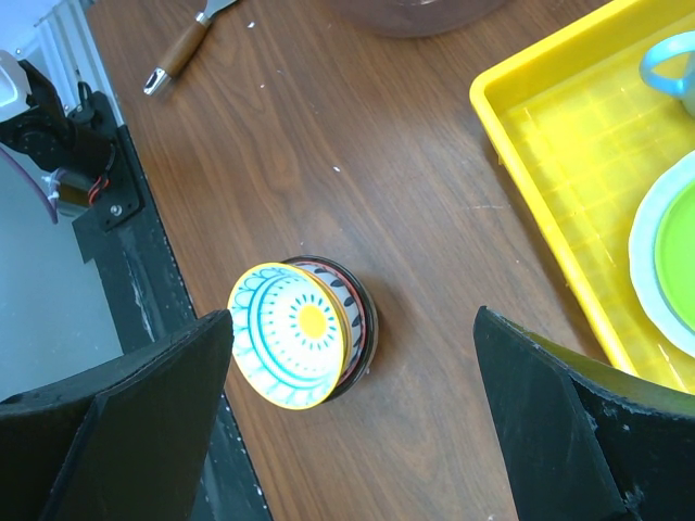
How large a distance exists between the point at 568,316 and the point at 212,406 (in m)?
0.330

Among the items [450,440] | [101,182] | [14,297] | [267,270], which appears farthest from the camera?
[14,297]

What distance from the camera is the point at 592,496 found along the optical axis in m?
0.076

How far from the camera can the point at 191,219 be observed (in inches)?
20.39

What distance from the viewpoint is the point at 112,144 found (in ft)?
1.825

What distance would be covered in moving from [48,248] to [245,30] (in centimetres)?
40.1

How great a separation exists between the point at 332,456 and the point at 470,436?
0.137 m

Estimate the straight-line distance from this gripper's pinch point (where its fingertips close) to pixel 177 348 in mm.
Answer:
62

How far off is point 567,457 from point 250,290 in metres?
0.314

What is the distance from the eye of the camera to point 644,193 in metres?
0.358

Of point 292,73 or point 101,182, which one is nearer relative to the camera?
point 292,73

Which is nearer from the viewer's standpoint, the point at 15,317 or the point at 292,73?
the point at 292,73

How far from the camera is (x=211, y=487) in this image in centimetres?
45.7

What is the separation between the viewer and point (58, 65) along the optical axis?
0.635 m

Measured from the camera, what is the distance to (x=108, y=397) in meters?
0.075

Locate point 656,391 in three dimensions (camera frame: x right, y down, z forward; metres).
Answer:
(0.055, 0.023, 0.077)

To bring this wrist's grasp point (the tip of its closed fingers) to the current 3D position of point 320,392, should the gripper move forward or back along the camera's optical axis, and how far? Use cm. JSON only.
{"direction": "forward", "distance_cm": 18.8}

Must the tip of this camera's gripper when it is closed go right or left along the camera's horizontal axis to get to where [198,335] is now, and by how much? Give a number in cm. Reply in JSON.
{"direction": "left", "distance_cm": 4.2}

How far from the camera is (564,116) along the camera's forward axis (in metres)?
0.387

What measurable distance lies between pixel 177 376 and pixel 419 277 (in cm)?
33.0

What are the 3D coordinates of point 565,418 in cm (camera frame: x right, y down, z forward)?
(4.2, 3.0, 8.5)

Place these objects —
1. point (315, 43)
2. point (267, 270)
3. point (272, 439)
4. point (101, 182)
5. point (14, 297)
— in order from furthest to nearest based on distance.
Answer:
point (14, 297) → point (101, 182) → point (315, 43) → point (272, 439) → point (267, 270)

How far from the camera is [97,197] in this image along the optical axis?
22.04 inches

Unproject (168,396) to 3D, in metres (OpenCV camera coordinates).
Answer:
(-0.044, 0.030, 0.099)

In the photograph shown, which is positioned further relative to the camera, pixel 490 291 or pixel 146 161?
pixel 146 161

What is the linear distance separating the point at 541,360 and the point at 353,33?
1.564 ft

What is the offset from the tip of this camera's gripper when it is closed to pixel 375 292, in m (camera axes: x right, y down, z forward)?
(0.020, 0.008, 0.280)
